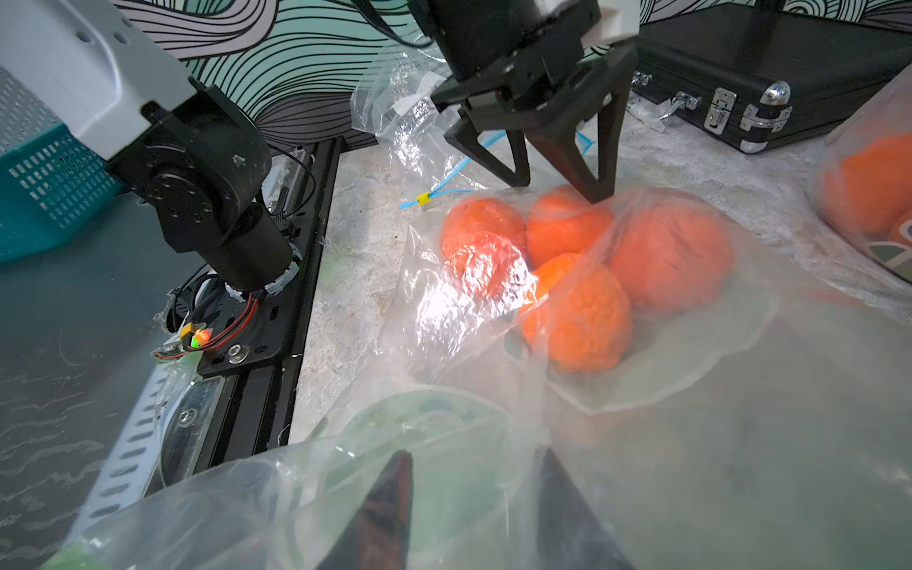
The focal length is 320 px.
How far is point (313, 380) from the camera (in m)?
0.245
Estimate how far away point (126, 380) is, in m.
0.270
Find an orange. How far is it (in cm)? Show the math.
Location: (568, 222)
Edge pixels: (527, 233), (610, 207)
Size in pixels = √((610 − 527)² + (233 − 207)²) = 87 px
Actual size ≈ 5.8 cm
Depth = focal length × actual size / size in pixels = 320 × 5.8 / 87 = 21.3 cm
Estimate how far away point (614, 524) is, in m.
0.167
